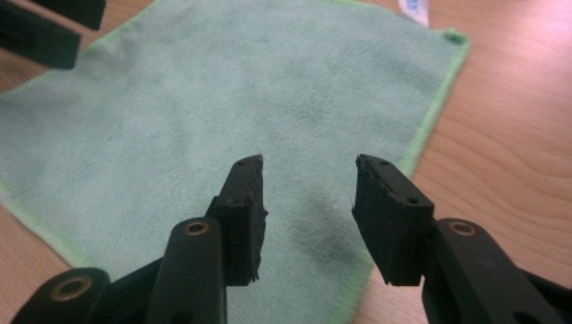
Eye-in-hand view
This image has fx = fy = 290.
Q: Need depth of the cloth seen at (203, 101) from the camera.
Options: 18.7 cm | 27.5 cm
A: 18.7 cm
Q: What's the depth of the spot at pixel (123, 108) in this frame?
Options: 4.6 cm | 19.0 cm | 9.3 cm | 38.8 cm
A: 19.0 cm
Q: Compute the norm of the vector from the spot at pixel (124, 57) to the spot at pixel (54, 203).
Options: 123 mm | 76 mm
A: 123 mm
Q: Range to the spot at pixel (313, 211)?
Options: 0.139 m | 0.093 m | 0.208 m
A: 0.139 m
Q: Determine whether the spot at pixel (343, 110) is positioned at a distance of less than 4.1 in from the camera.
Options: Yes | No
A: No
